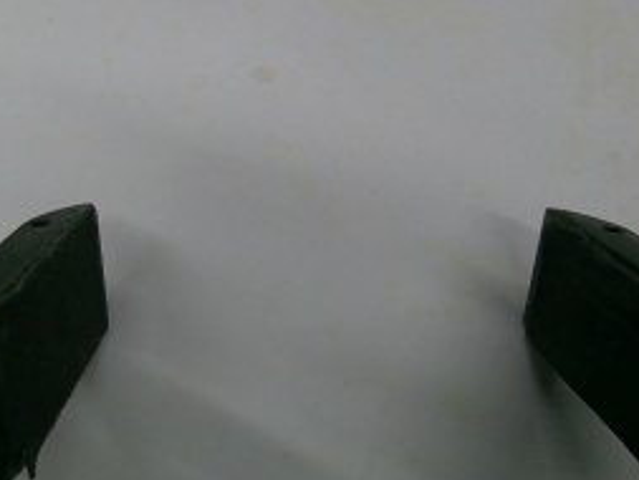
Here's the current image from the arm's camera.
The spot at (440, 461) is at a depth of 3.9 inches.
Of the spot at (142, 162) and the spot at (402, 18), the one farther from the camera is the spot at (402, 18).
When the spot at (190, 339) and the spot at (228, 109) are compared by distance to the camera, the closer is the spot at (190, 339).
The distance between the lens and the spot at (231, 205) is 4.5 inches.
